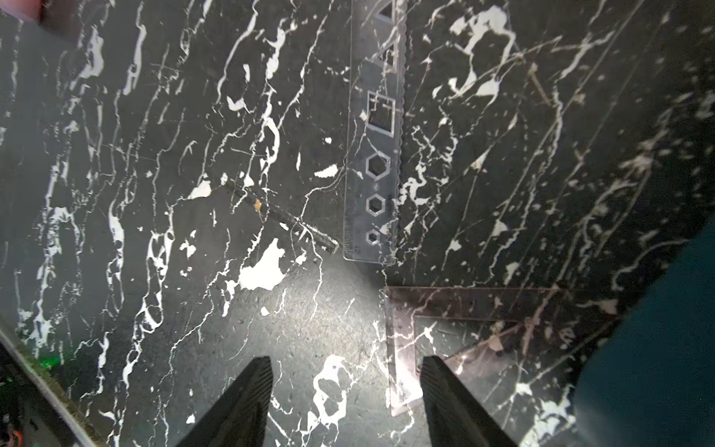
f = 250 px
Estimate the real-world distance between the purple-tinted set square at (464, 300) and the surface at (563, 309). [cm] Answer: about 4.3 centimetres
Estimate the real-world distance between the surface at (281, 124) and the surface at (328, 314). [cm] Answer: about 11.7 centimetres
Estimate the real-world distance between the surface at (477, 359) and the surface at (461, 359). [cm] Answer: about 0.8 centimetres
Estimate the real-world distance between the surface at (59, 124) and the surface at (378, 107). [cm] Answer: about 30.6 centimetres
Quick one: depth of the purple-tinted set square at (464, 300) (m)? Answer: about 0.130 metres
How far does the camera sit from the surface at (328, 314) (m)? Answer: about 0.155 metres
